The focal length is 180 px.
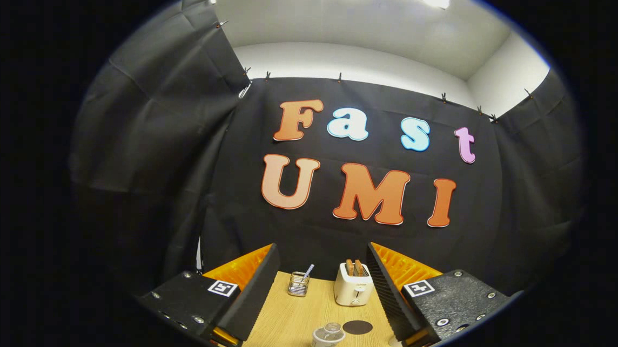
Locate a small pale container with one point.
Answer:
(326, 341)

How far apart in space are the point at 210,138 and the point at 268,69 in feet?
3.52

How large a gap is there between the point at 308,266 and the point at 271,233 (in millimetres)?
235

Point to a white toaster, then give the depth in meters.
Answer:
(354, 287), 0.421 meters

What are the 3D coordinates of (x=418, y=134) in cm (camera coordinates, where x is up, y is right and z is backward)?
(24.3, 58.6, -80.0)

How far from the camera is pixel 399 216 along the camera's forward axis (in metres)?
0.68

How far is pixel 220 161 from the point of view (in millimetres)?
889

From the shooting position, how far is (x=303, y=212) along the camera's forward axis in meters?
0.74

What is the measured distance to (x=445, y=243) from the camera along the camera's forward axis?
614mm

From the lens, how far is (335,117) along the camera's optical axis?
0.89 meters

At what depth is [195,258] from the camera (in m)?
0.70

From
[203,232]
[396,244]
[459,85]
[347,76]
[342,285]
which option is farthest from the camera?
[459,85]

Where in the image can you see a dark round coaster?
(357, 327)

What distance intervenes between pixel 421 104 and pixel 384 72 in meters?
0.78

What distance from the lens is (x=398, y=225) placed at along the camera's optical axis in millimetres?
672

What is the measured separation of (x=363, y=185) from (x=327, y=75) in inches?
41.08

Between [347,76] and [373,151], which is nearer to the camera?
[373,151]

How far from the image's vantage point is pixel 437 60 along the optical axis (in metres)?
1.32

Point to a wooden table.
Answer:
[289, 322]

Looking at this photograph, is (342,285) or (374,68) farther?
(374,68)

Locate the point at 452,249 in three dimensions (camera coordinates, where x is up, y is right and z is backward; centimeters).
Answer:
(-45.7, 72.3, -59.6)

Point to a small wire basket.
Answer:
(299, 285)
